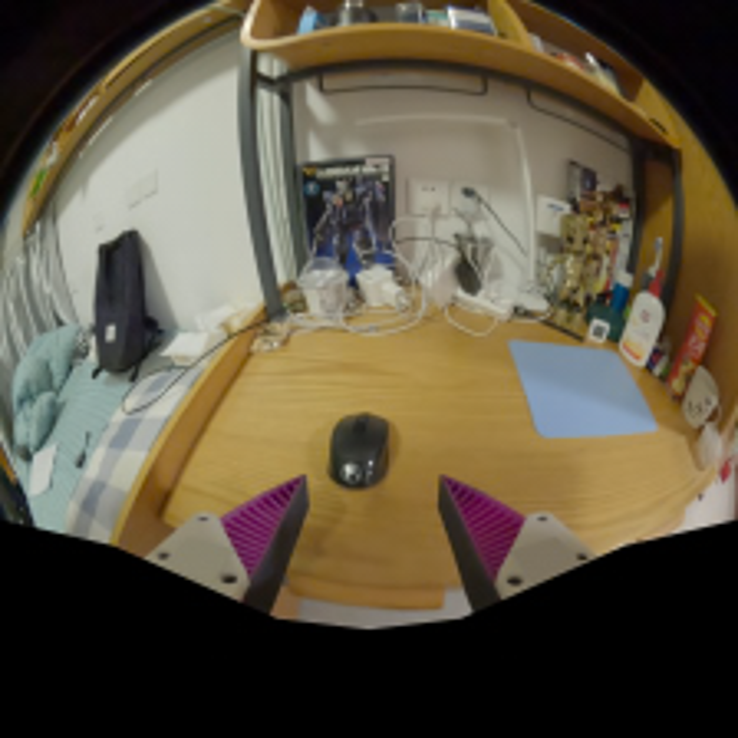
Q1. Can you estimate how wide the mouse located at (360, 449) actually is in mm? No need to be exact. Just the number.
A1. 57

